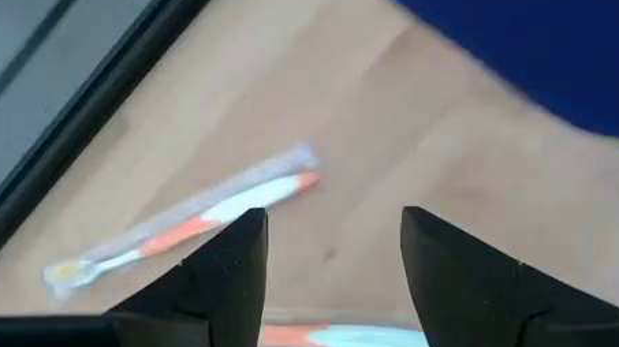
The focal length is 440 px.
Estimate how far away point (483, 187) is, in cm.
21.4
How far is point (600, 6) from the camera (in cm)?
20.7
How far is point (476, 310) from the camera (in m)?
0.071
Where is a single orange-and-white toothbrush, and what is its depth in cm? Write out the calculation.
Position in the image: (186, 223)
Edge pixels: (174, 207), (188, 238)
Span in pixels = √((188 - 174)² + (238 - 207)²) = 34 px
Actual span ≈ 2.1 cm
Depth = focal length × actual span / span in pixels = 440 × 2.1 / 34 = 27.2 cm
